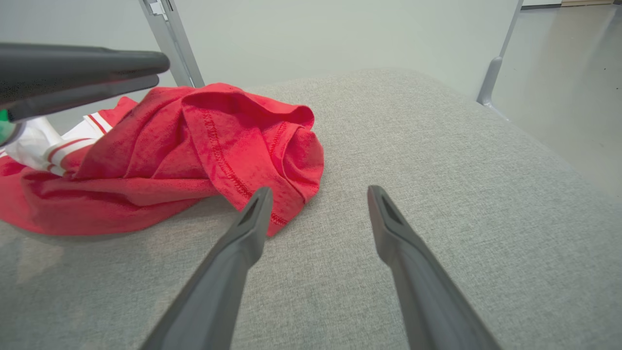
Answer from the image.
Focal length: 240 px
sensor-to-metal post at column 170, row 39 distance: 592 millimeters
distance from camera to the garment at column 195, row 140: 164 millimeters
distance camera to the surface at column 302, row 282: 159 millimeters
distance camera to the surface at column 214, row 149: 167 millimeters
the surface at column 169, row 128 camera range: 170 millimeters
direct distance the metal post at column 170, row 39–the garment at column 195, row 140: 601 millimeters
